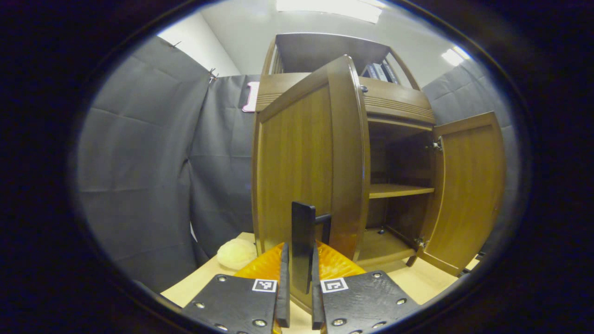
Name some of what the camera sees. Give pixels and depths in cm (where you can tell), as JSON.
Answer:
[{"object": "light wooden table", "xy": [417, 278]}, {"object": "plain wooden shelf", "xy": [399, 190]}, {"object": "cabinet", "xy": [394, 106], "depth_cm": 37.1}]

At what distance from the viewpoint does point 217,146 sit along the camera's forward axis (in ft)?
3.305

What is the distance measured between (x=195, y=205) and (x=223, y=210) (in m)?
0.272

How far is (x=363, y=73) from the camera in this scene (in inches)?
26.31

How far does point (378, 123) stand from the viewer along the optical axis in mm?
411

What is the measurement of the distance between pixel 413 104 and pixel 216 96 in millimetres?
1372

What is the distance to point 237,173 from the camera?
1023 millimetres

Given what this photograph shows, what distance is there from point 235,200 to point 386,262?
1038mm

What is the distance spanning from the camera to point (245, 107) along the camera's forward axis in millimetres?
1040

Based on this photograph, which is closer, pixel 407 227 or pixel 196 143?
pixel 407 227

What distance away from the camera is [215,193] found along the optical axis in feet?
3.318

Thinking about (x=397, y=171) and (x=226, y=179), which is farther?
(x=226, y=179)

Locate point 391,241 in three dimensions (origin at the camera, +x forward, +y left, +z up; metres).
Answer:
(0.528, -0.460, -0.394)

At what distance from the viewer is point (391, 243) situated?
50.9cm

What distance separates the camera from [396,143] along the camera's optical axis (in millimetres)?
675

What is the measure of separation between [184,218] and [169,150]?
0.543 m

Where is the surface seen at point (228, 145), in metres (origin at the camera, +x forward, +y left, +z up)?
(1.015, 0.508, 0.205)

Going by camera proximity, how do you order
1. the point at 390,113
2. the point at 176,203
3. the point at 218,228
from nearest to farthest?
the point at 390,113, the point at 176,203, the point at 218,228
